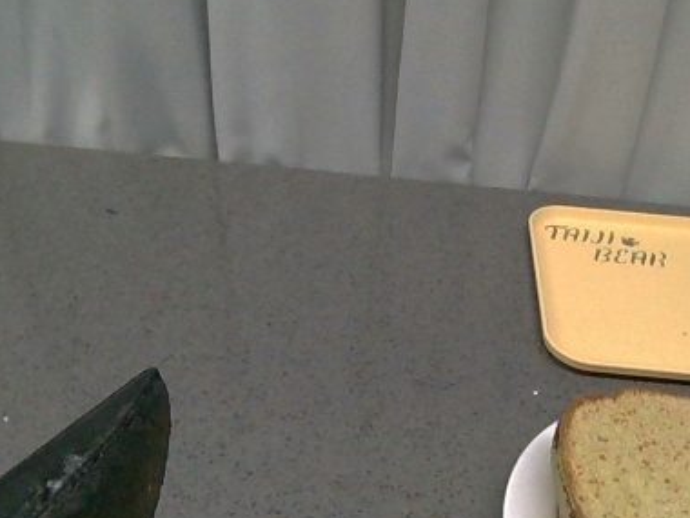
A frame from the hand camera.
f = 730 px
- the spot at (433, 219) depth value: 0.698 m
- extra camera distance the spot at (512, 142) compared to the spot at (171, 391): 0.225 m
- which nearer the spot at (204, 455) vs the spot at (0, 26): the spot at (204, 455)
